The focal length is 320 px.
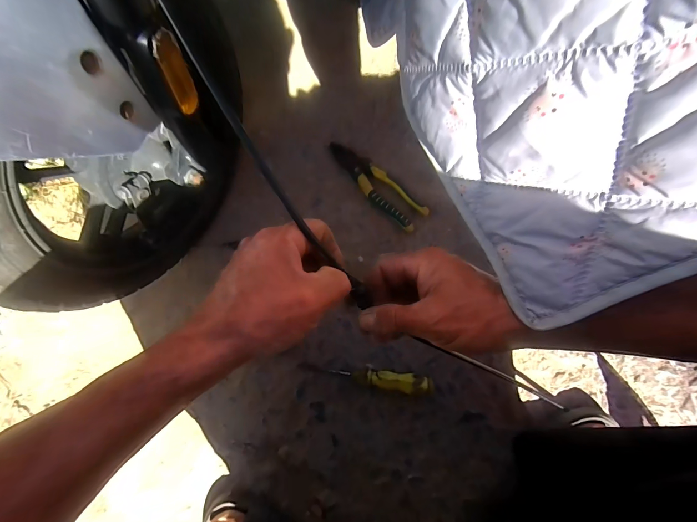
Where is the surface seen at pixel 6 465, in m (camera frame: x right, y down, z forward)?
(-0.171, 0.103, 0.162)

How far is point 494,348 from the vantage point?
0.221 metres

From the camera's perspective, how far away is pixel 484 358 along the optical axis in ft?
1.636

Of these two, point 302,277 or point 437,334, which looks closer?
point 302,277

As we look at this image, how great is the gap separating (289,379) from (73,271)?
0.315 metres

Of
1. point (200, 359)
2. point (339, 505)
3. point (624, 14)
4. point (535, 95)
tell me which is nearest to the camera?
point (624, 14)

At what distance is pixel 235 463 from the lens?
1.642 ft

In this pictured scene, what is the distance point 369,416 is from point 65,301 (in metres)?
0.411

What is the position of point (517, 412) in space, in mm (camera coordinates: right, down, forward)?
(256, 229, 489)

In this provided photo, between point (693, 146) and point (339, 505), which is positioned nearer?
point (693, 146)

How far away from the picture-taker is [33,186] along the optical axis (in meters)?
0.509

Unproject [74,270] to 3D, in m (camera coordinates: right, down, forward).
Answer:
(-0.291, 0.010, 0.342)

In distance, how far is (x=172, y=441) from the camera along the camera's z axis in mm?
499

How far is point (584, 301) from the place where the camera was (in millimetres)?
194

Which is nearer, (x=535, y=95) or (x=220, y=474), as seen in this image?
(x=535, y=95)

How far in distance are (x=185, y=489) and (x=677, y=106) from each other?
0.673m

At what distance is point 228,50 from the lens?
1.302 feet

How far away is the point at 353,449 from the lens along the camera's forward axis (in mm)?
491

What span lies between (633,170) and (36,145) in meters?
0.345

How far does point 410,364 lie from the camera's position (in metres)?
0.493

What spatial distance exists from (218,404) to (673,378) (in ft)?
2.288

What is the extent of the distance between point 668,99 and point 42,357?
776 mm

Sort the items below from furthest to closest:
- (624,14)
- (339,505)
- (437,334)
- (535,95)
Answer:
(339,505) → (437,334) → (535,95) → (624,14)
